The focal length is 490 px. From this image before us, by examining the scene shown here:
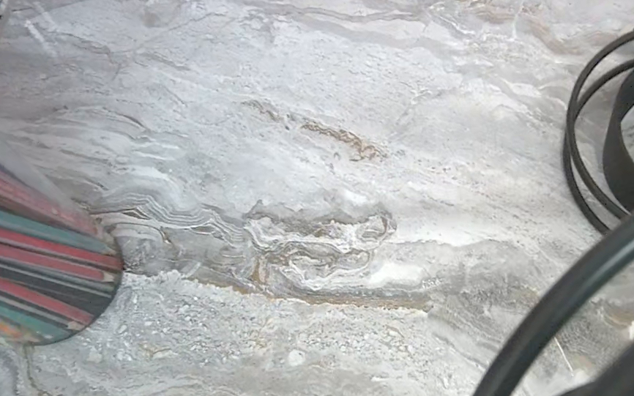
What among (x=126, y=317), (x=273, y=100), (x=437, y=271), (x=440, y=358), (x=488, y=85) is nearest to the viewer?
(x=440, y=358)

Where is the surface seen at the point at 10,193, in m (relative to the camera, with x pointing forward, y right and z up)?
(0.304, -0.150, -0.002)

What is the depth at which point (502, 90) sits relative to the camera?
38.8 cm

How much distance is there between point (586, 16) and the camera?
41.1 centimetres

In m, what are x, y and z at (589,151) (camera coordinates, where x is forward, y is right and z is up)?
(0.342, 0.203, 0.034)

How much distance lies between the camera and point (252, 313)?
334mm

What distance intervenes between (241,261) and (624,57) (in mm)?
337

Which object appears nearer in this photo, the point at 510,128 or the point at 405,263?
the point at 405,263

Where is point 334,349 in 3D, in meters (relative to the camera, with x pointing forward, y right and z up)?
(0.308, 0.011, -0.090)

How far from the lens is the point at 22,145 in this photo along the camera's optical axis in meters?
0.45

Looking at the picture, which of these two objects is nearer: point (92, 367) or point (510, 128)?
point (92, 367)

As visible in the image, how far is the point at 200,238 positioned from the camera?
0.37 meters

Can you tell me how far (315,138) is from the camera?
1.307ft

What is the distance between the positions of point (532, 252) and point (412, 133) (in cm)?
12.8

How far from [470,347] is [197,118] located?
26.9 centimetres

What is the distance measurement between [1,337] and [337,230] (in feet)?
0.70

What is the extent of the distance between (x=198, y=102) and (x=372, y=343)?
0.24 m

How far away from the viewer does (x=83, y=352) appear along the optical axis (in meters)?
0.35

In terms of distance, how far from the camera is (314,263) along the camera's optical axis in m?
0.34

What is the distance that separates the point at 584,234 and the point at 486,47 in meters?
0.18

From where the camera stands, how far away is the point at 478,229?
32.9 centimetres

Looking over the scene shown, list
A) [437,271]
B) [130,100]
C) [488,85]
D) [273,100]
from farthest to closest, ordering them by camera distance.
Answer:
[130,100]
[273,100]
[488,85]
[437,271]

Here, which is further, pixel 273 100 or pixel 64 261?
pixel 273 100
